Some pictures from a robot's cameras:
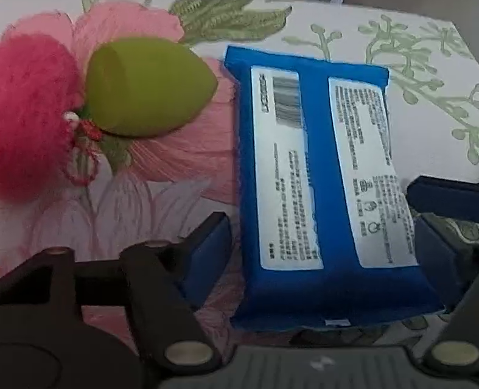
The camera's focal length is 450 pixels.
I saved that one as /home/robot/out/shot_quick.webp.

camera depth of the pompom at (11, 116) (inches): 5.4
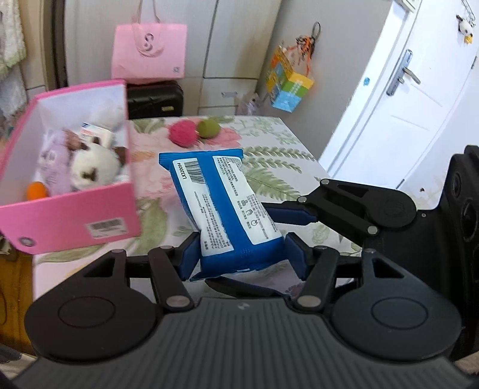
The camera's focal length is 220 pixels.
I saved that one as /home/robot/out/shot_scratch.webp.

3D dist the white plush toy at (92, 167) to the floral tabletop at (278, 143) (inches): 15.5
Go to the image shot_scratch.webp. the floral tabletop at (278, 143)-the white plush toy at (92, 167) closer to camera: white plush toy
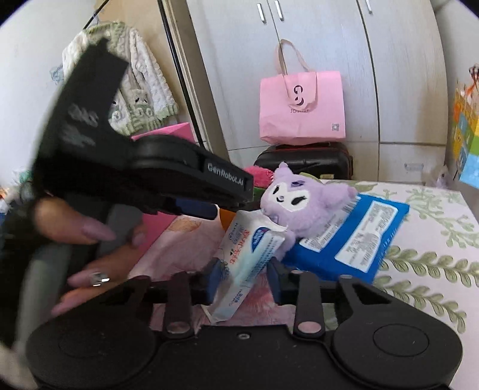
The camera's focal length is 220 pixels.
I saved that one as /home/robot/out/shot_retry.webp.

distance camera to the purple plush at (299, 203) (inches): 7.1
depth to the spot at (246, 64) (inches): 30.2
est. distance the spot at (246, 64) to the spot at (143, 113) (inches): 20.9
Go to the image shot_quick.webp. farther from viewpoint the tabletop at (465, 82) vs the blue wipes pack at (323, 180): tabletop
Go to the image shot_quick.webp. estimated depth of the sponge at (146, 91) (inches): 6.6
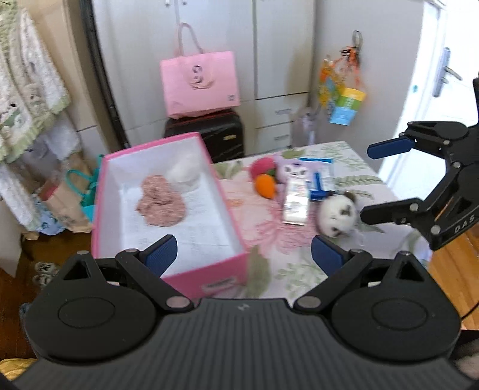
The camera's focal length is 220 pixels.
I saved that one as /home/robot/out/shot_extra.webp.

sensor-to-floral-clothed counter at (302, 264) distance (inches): 13.7
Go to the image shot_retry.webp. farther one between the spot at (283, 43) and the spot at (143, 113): spot at (143, 113)
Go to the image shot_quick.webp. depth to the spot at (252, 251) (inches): 6.1
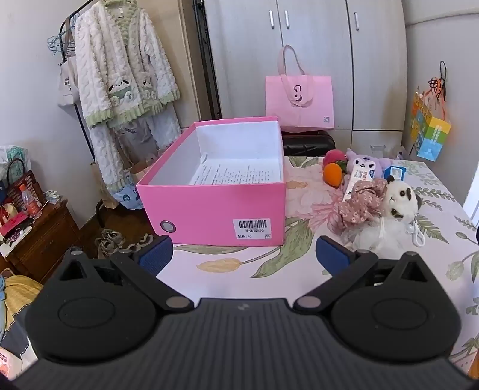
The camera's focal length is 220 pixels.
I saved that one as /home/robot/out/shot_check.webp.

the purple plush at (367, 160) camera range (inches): 15.4
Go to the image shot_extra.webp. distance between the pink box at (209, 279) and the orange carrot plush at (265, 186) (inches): 9.1
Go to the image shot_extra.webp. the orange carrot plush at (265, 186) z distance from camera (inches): 17.3
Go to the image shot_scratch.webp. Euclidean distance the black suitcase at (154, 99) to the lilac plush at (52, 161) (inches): 25.1
